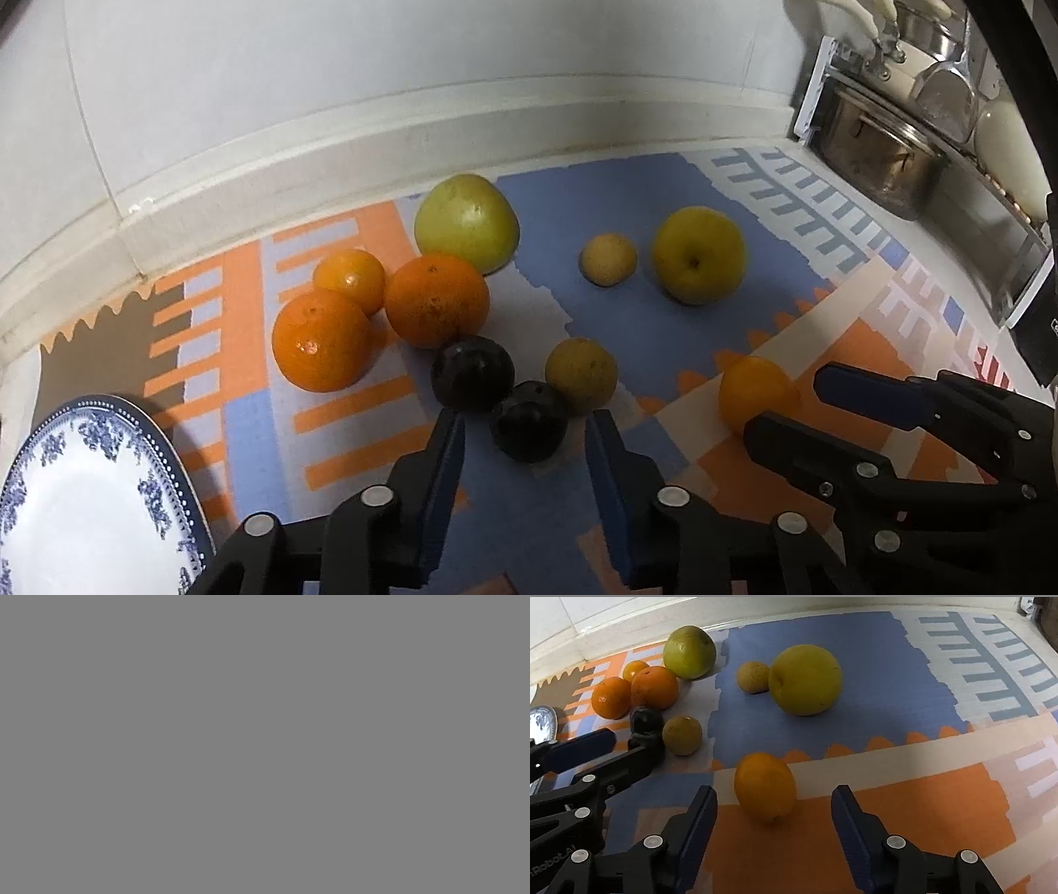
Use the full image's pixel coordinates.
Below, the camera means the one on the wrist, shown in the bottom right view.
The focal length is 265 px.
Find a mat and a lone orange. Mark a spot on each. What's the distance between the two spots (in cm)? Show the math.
Mat: at (856, 648), depth ~ 23.3 cm
Lone orange: at (766, 785), depth ~ 12.7 cm
Difference across the image ~ 12.8 cm
Depth difference = 23.3 - 12.7 = 10.6 cm
Total distance = sqrt(difference across the image**2 + depth difference**2) = sqrt(12.8**2 + 10.6**2) = 16.6 cm
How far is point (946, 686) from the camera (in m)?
0.187
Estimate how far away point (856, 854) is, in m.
0.078
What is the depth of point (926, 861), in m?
0.065
